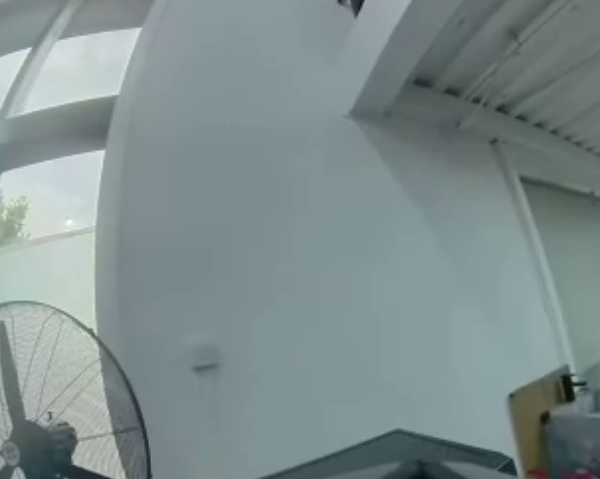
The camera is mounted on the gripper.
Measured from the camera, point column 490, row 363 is 1.22m away.
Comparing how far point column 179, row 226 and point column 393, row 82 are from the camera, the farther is point column 393, row 82.
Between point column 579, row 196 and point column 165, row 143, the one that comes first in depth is point column 165, row 143.
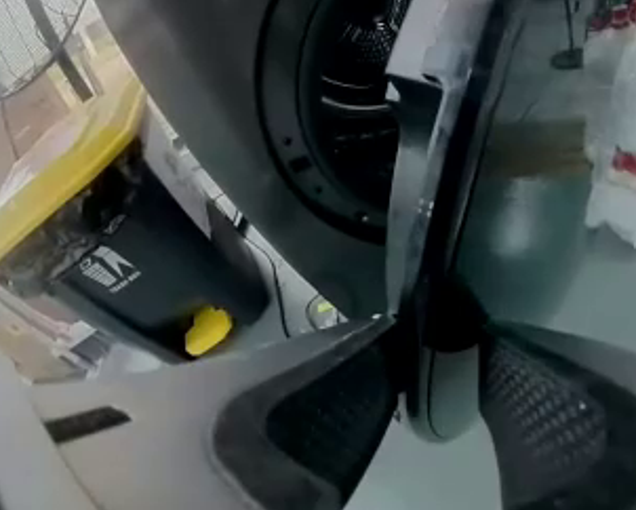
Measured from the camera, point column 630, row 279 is 0.48m away.
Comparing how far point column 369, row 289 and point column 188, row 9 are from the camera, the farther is point column 369, row 289.
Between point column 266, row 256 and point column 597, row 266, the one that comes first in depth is point column 597, row 266.
